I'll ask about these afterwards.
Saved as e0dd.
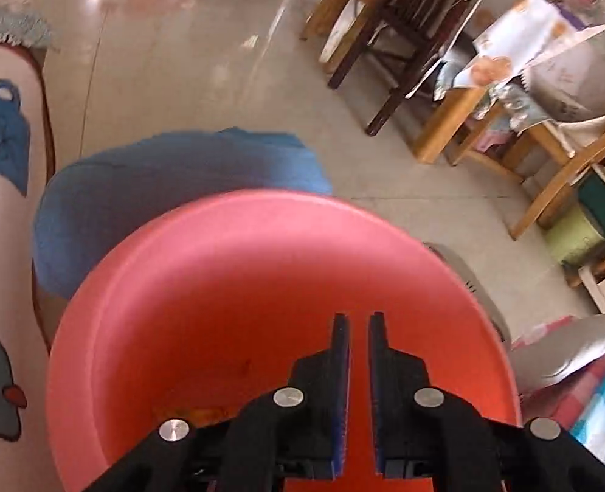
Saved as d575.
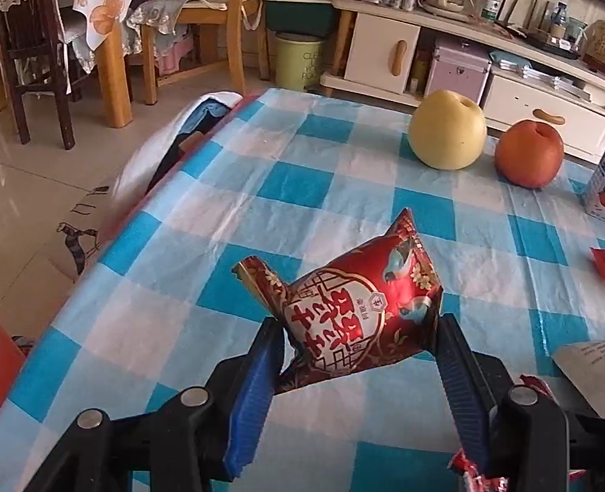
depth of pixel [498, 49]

116.6 centimetres

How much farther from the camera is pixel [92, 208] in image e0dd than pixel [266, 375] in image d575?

10.7 centimetres

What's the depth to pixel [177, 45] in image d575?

151.9 centimetres

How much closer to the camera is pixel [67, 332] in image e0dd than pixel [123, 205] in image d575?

19.1 centimetres

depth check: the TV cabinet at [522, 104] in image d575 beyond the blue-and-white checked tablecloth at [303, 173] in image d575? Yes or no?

yes

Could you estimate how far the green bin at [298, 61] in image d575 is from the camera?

141.2 centimetres

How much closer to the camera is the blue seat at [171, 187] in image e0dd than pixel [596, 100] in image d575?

83.0 centimetres

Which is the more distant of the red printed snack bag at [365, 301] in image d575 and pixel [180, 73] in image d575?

pixel [180, 73] in image d575

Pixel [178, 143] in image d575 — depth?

34.6 centimetres

